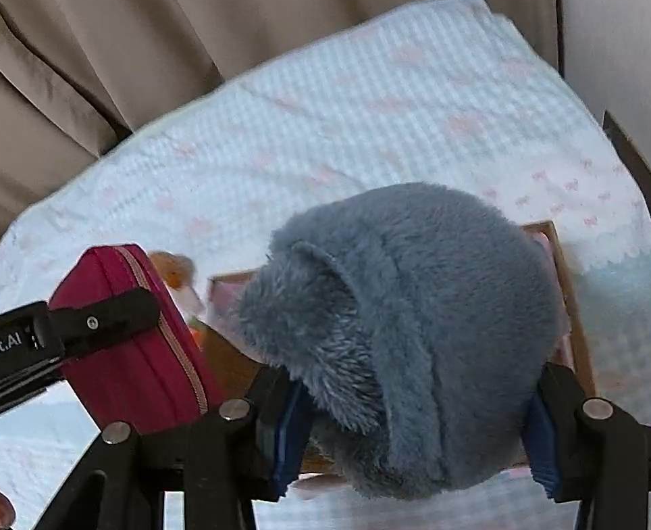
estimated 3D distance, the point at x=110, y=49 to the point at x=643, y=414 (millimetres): 1007
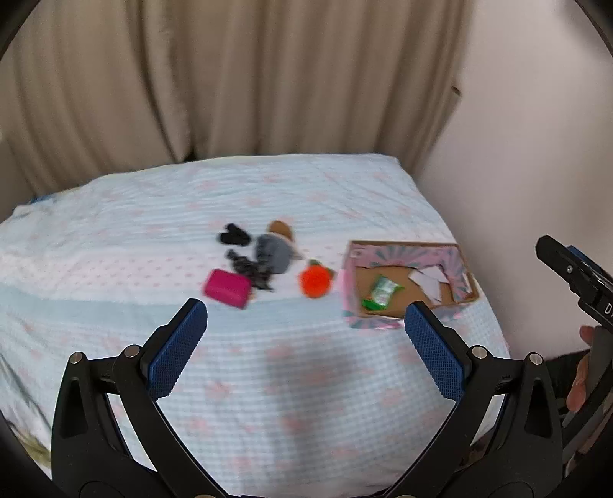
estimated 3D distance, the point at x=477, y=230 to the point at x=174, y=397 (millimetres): 1065
